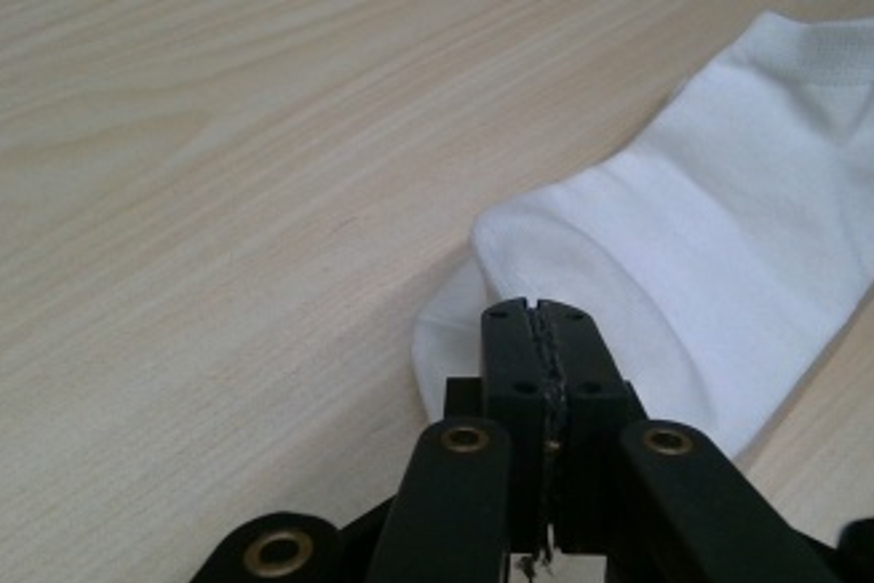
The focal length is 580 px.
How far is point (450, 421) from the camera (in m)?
0.077
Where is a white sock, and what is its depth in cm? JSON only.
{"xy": [717, 242], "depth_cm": 17.1}
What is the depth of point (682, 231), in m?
0.171
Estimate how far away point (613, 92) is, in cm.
21.1
